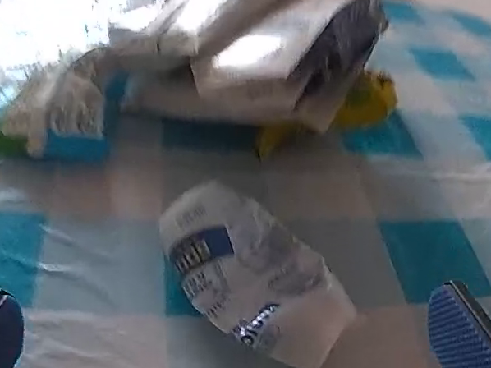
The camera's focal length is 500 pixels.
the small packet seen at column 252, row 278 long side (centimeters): 8.7
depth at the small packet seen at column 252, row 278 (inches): 7.9
